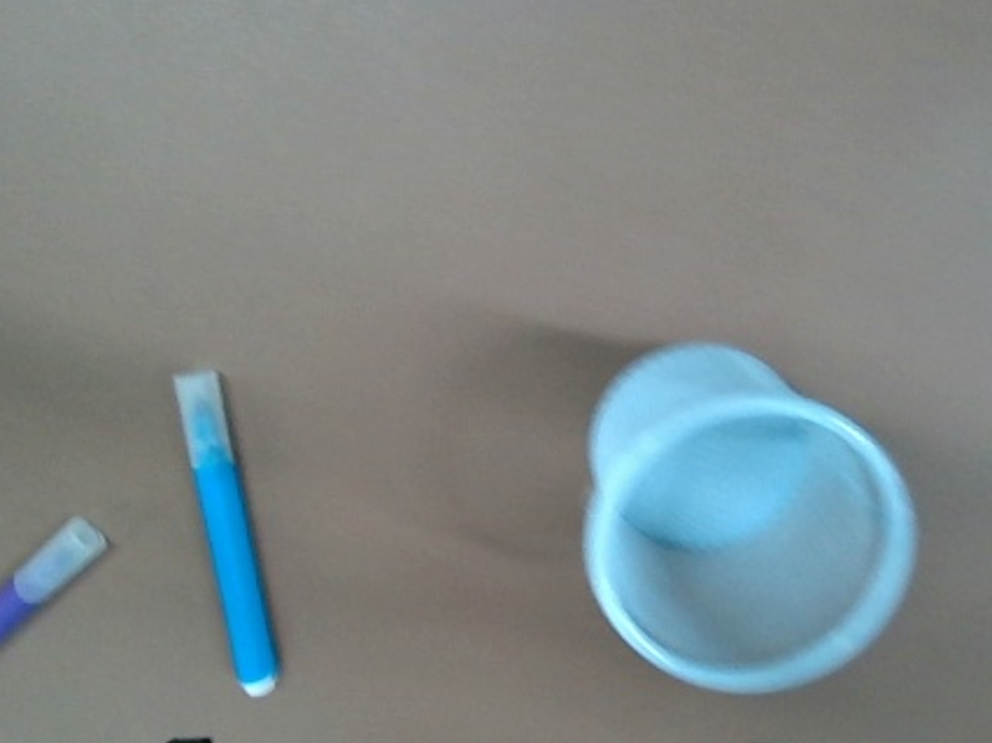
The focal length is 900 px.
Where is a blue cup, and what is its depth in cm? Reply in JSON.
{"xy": [748, 539], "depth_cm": 35.0}
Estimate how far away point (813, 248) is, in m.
0.326
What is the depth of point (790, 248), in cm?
32.6
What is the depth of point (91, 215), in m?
0.323
